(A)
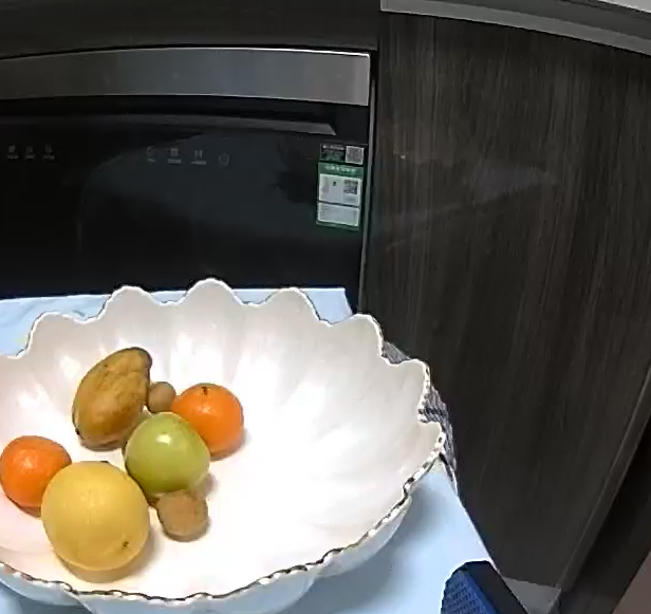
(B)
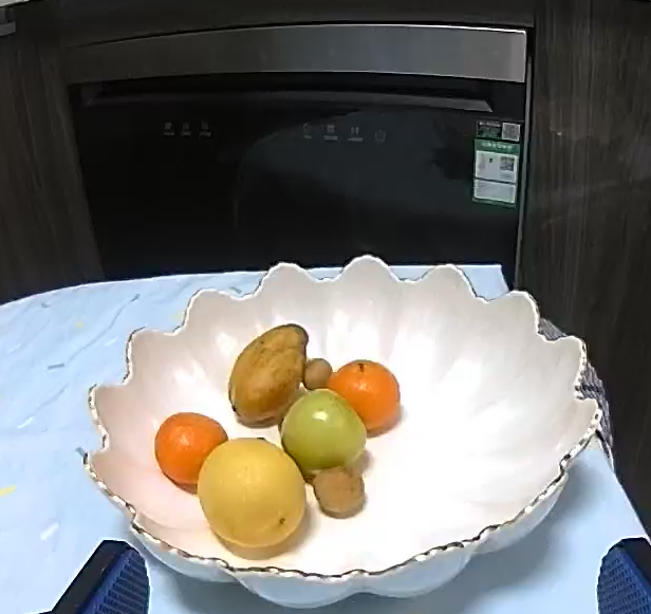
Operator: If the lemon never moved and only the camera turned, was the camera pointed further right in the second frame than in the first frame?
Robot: no
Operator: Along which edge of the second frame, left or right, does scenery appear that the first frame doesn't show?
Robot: left
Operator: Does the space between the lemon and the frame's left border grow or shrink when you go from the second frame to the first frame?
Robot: shrink
